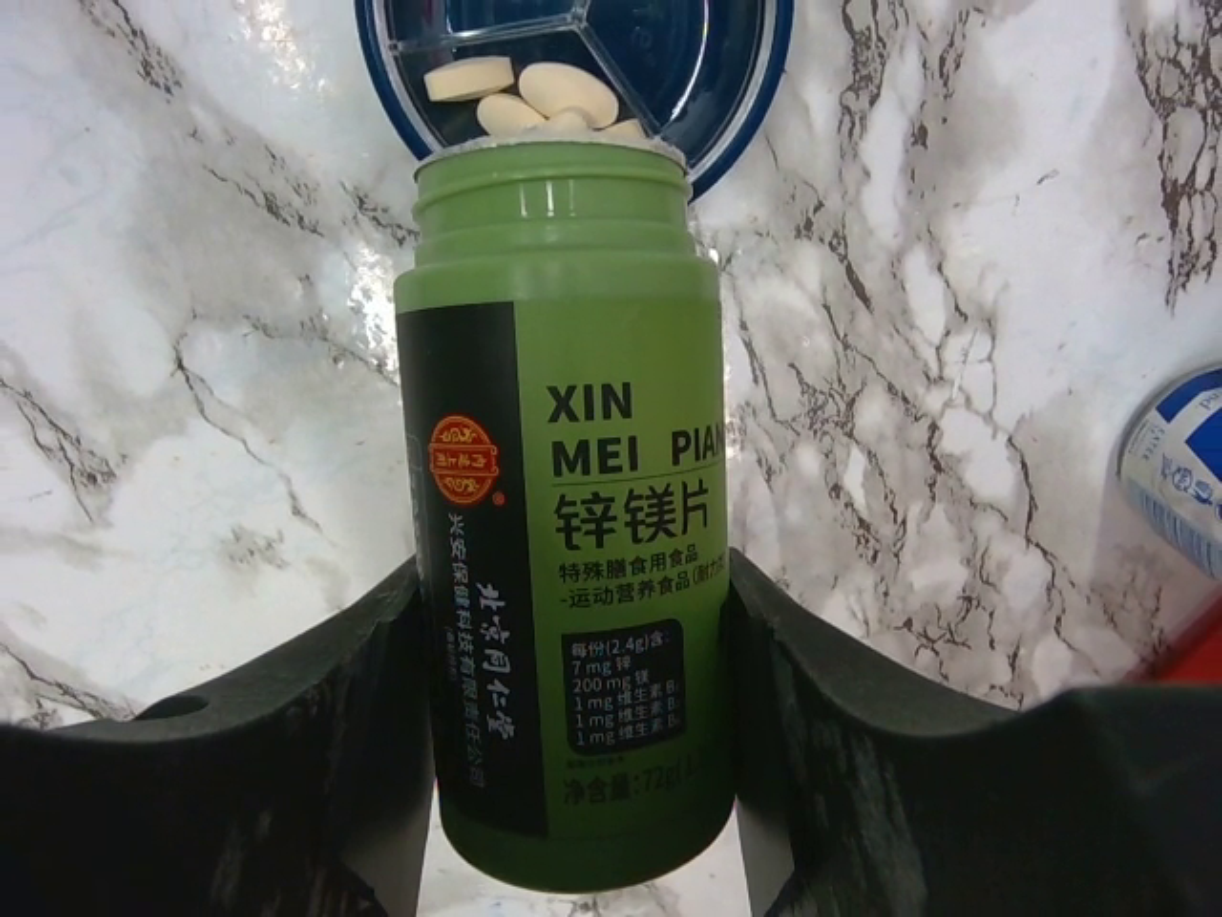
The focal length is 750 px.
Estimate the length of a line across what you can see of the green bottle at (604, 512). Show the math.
Physical size ≈ 4.5 cm
Endpoints: (415, 525), (724, 505)
Size in pixels = sqrt((724 - 415)^2 + (525 - 505)^2) = 310 px
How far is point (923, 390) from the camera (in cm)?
18.3
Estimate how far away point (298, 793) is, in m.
0.073
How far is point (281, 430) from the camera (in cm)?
17.9
